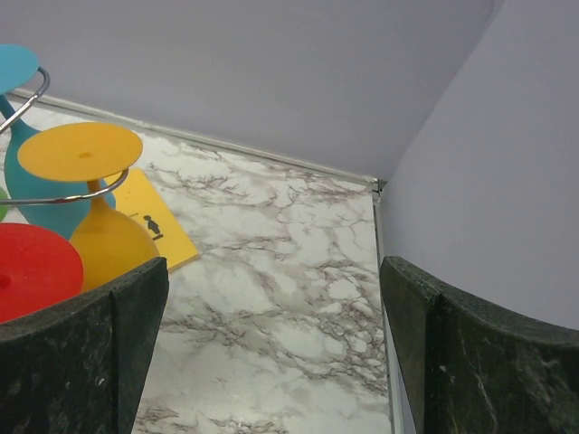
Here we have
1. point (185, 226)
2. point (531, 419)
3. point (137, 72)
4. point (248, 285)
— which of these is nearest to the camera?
point (531, 419)

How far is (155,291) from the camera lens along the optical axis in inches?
5.19

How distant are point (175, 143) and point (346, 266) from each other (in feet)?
1.40

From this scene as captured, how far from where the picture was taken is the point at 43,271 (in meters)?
0.19

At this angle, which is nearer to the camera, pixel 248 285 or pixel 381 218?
pixel 248 285

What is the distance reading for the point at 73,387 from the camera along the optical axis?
0.266 ft

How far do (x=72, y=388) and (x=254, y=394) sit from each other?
1.478 feet

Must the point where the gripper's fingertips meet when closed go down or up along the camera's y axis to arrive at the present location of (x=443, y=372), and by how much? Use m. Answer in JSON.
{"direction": "down", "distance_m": 0.022}

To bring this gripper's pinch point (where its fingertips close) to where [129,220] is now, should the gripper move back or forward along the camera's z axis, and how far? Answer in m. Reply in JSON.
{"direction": "forward", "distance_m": 0.150}

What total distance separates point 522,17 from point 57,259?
616 mm

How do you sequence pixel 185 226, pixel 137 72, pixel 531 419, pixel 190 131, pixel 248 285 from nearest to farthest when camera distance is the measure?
1. pixel 531 419
2. pixel 248 285
3. pixel 185 226
4. pixel 137 72
5. pixel 190 131

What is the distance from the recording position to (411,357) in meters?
0.12

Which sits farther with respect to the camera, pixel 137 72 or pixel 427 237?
pixel 137 72

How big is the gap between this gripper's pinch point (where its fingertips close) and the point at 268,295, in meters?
0.44

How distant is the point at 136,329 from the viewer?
11.4 centimetres

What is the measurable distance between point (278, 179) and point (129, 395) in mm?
650

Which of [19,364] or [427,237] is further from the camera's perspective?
[427,237]

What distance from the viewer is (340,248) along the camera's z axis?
0.67 meters

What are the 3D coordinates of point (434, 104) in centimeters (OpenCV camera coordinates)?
(27.5, -21.9, 67.8)

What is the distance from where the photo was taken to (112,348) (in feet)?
0.33

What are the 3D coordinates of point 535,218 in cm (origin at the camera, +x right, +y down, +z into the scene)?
(27.8, 0.0, 40.2)

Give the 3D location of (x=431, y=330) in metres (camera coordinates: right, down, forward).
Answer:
(0.039, 0.031, 0.099)

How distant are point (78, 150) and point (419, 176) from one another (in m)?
0.60

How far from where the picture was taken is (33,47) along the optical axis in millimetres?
651

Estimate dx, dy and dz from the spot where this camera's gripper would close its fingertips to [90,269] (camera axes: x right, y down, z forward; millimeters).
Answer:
(-144, 20, 115)

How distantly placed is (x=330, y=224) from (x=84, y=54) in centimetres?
56.2

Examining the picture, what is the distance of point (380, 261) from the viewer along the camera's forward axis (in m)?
0.69
